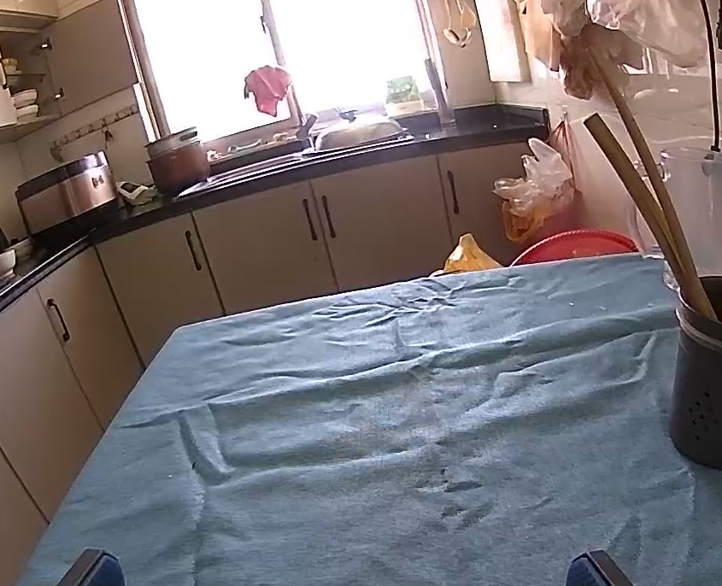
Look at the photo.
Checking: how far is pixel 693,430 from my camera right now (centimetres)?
27.4
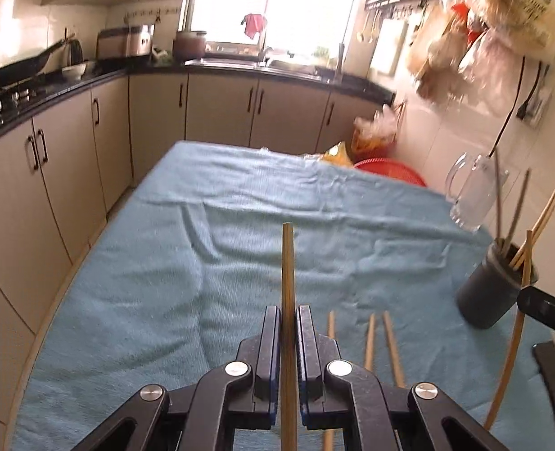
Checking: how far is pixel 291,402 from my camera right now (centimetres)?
10.1
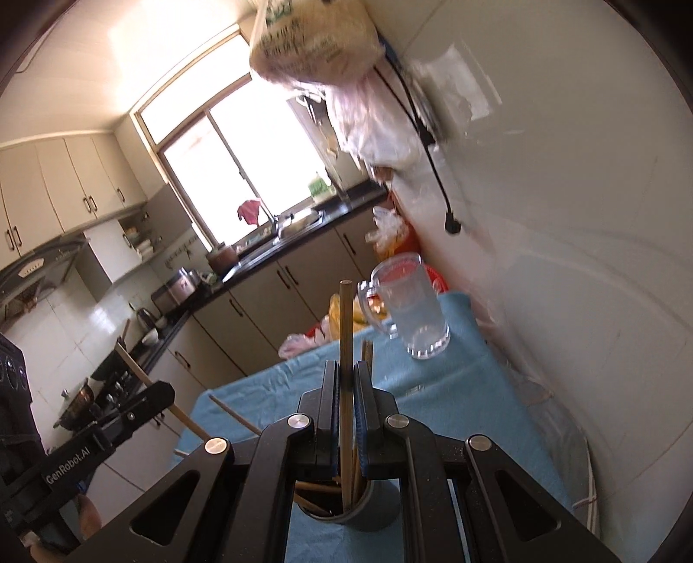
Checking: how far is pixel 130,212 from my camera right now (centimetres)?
156.0
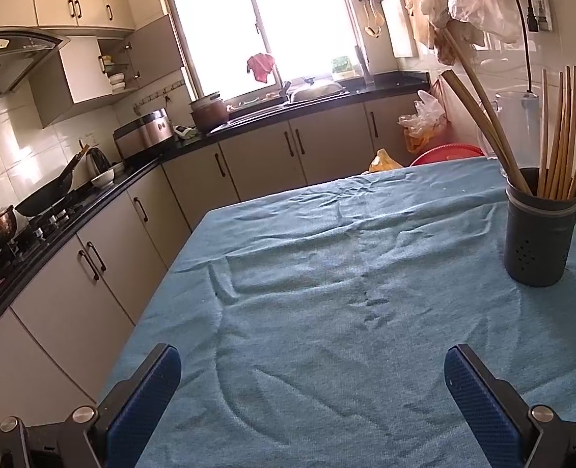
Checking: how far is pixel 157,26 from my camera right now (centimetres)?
167.1
